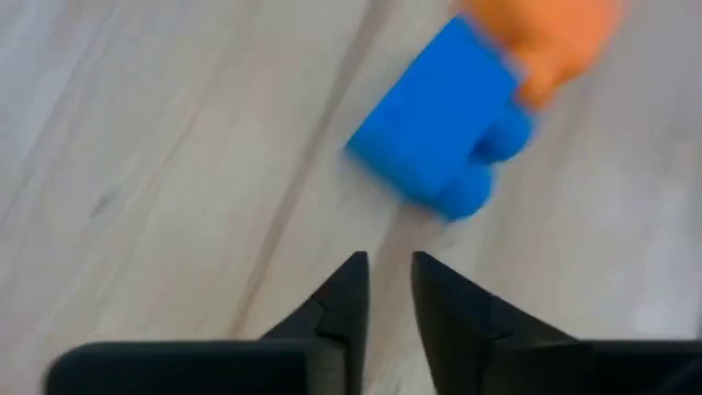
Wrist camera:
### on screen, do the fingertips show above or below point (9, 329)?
above

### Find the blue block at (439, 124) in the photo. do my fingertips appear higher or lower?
lower

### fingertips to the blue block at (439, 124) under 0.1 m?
yes

